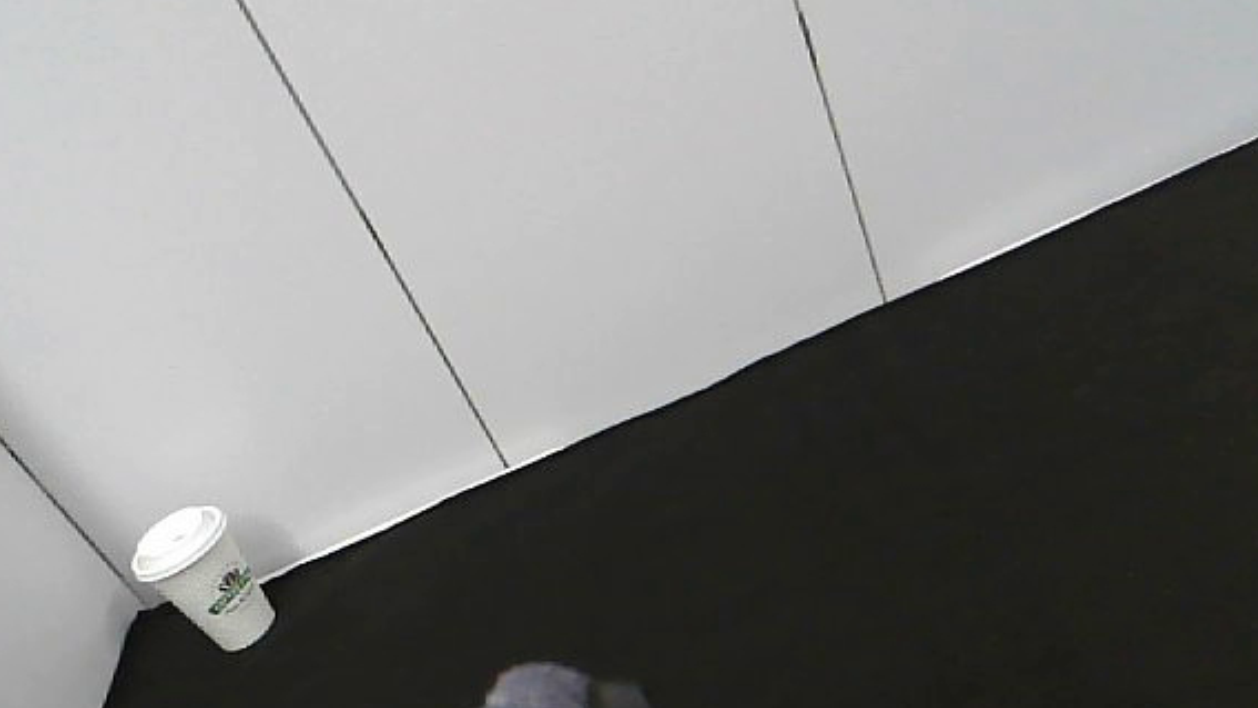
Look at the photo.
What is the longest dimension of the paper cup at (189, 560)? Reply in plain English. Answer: About 0.138 meters, I think.
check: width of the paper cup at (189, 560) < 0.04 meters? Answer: No
